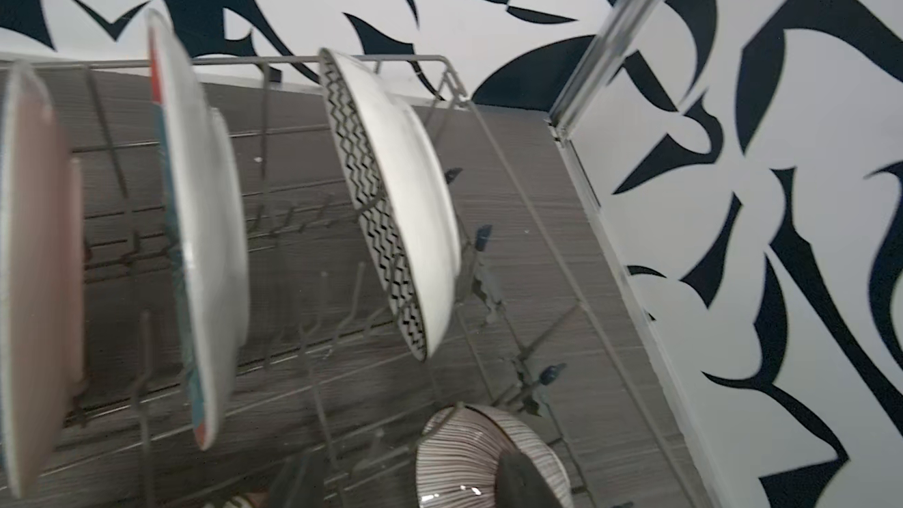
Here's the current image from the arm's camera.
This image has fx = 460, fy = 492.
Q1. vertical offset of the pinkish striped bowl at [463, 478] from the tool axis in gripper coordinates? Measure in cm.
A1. down by 19.1

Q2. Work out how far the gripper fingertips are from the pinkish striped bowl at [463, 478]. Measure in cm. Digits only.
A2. 23.4

